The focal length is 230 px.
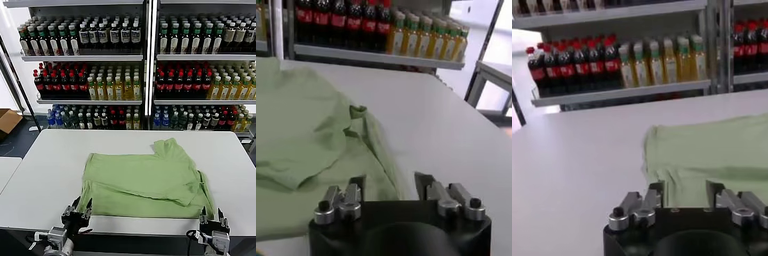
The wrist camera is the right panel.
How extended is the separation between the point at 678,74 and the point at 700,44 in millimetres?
171

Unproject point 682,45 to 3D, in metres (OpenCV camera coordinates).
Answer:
(0.203, -0.393, 1.082)

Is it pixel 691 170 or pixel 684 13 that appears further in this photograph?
pixel 684 13

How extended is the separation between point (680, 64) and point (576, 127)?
2.293ft

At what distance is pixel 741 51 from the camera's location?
1.055 m

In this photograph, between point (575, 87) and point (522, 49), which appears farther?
point (522, 49)

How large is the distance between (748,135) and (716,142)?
6.8 cm

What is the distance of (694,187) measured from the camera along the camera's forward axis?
31.3cm

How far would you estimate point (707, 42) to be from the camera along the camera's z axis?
3.510 ft

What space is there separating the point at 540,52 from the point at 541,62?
60 mm

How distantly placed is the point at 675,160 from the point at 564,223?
187mm

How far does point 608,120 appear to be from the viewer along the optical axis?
610mm

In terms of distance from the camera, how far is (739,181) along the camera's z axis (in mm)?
313

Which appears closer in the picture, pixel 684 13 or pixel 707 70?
pixel 707 70

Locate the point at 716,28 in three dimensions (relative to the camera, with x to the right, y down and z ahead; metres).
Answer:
(0.327, -0.425, 0.951)

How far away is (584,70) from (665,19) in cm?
59.1

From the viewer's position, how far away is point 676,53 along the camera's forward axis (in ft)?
3.698

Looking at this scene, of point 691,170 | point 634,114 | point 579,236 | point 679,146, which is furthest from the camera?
point 634,114

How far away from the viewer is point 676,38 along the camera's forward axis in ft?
3.962

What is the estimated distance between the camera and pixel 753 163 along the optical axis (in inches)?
13.25

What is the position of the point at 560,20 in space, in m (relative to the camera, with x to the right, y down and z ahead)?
(-0.343, -0.474, 1.074)

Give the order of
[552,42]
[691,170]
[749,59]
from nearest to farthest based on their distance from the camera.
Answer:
[691,170]
[749,59]
[552,42]

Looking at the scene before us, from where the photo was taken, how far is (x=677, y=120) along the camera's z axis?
0.542 m
